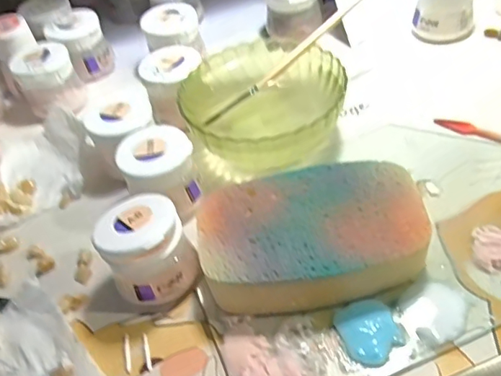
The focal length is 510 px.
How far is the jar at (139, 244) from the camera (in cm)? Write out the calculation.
Endpoints: (119, 202), (174, 303)
Physical size: about 7.1 cm
Apparent size = sqrt((174 - 119)^2 + (303 - 202)^2) = 115 px
Distance from the camera = focal length * physical size / apparent size = 510 * 7.1 / 115 = 31.5 cm
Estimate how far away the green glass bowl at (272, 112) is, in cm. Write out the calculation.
Endpoints: (177, 103), (343, 103)
Physical size: about 12.9 cm
Apparent size = 343 - 177 = 166 px
Distance from the camera = focal length * physical size / apparent size = 510 * 12.9 / 166 = 39.6 cm
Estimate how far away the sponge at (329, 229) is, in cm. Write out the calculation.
Endpoints: (200, 265), (428, 214)
Physical size: about 14.5 cm
Apparent size = sqrt((428 - 200)^2 + (265 - 214)^2) = 234 px
Distance from the camera = focal length * physical size / apparent size = 510 * 14.5 / 234 = 31.6 cm
